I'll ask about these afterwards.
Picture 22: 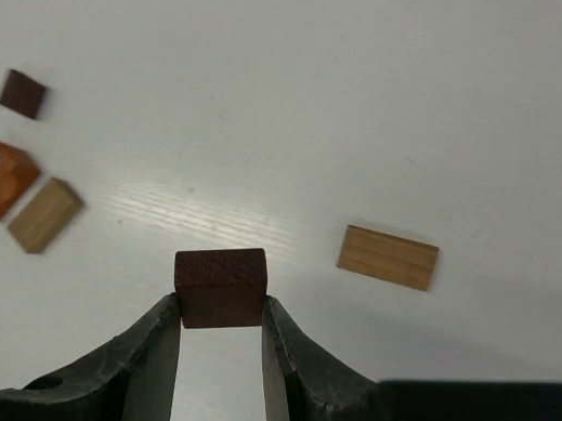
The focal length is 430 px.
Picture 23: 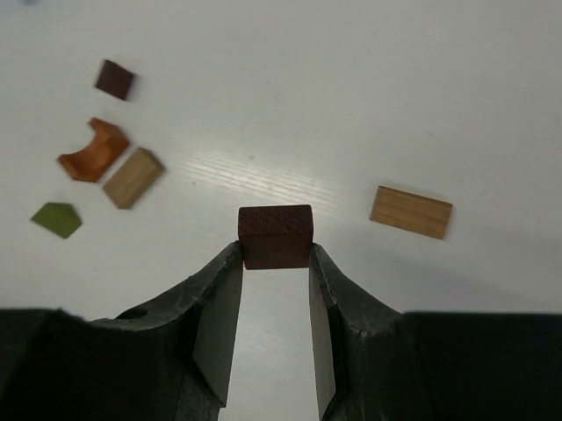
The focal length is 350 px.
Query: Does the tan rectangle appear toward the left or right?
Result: right
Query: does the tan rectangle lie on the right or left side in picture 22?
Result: right
